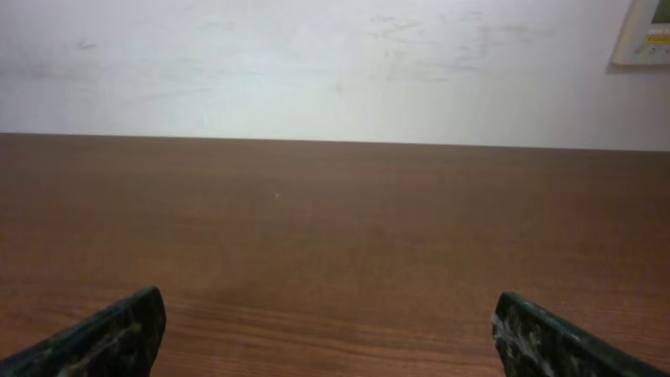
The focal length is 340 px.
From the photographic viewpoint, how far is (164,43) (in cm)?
58.1

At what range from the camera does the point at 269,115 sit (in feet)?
2.038

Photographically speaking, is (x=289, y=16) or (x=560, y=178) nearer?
(x=560, y=178)

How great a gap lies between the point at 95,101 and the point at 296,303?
612 mm

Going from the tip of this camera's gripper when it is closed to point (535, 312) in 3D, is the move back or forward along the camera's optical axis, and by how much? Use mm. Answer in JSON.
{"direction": "back", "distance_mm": 17}

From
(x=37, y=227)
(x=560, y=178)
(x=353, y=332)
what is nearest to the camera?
(x=353, y=332)

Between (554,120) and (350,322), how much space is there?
1.627ft

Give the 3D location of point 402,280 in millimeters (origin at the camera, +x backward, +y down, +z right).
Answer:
(-332, 91, 69)

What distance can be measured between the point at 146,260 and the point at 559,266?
17.02 inches

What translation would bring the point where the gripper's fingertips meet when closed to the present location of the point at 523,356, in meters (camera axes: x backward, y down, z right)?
(0.013, 0.006, 0.047)

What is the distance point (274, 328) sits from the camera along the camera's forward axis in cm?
28.8

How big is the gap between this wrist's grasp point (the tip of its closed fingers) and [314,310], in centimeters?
22.2

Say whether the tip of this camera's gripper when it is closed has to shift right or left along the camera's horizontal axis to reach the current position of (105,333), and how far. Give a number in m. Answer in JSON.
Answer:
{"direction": "left", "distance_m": 0.047}

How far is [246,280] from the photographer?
1.106 feet

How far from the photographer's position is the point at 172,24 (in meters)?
0.563

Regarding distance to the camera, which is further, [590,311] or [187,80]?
[187,80]

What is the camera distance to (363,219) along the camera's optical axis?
0.421m

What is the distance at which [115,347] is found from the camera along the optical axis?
73mm

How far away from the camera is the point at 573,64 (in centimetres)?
51.3

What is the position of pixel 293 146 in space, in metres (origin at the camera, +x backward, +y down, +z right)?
(-0.619, -0.074, -0.070)

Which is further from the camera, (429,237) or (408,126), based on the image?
(408,126)

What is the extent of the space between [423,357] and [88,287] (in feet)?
1.055

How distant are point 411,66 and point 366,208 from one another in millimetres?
260

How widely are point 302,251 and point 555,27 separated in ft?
1.594

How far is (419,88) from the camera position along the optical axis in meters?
0.562

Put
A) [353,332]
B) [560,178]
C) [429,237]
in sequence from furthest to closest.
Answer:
[560,178], [429,237], [353,332]

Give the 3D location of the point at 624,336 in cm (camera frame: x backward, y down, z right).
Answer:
(-27.1, 12.1, 23.5)
